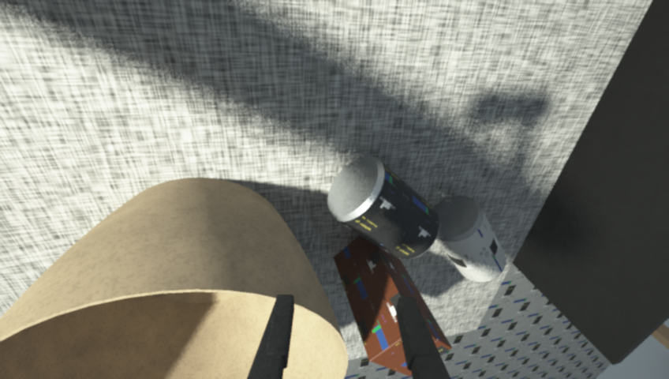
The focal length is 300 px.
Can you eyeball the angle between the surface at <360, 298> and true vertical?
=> Approximately 0 degrees.
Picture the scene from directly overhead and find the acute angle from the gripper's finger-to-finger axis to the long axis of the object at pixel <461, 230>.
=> Approximately 52 degrees.
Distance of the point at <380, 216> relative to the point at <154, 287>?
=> Approximately 187 mm.
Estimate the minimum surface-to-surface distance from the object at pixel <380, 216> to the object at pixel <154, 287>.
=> Approximately 41 mm.
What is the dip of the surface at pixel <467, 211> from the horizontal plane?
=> Approximately 90 degrees.
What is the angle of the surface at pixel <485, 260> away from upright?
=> Approximately 89 degrees.
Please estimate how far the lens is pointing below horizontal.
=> Approximately 54 degrees.
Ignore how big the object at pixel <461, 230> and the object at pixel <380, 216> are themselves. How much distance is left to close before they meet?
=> Approximately 28 mm.
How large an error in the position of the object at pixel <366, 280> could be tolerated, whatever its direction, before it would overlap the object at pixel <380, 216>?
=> Approximately 8 mm.
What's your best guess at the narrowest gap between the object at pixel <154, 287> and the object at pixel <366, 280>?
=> Approximately 40 mm.
